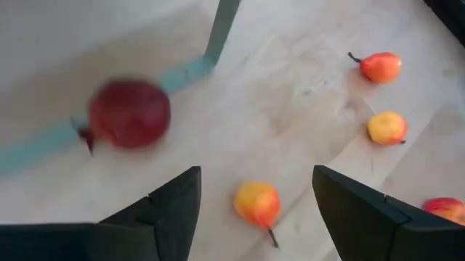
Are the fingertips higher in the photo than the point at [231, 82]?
No
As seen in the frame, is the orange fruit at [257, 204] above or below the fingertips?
Below
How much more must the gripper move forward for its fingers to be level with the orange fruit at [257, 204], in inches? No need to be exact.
1 in
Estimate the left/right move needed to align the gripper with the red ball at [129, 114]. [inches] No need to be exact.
Left 3 in
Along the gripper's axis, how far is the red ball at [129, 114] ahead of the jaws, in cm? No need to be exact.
3 cm
